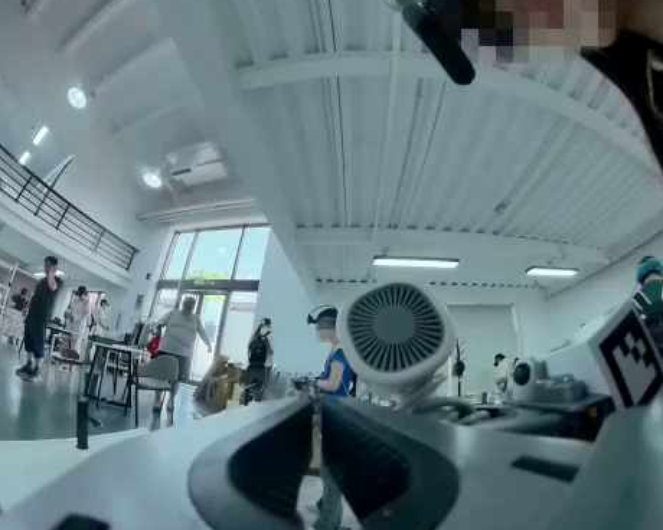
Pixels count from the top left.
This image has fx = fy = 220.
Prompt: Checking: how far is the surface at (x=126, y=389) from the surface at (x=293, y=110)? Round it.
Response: approx 3.8 metres

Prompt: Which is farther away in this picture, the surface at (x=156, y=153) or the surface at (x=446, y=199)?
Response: The surface at (x=156, y=153) is more distant.

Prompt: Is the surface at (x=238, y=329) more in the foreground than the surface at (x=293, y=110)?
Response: No

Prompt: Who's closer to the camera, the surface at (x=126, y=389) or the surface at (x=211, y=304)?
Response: The nearer one is the surface at (x=126, y=389).

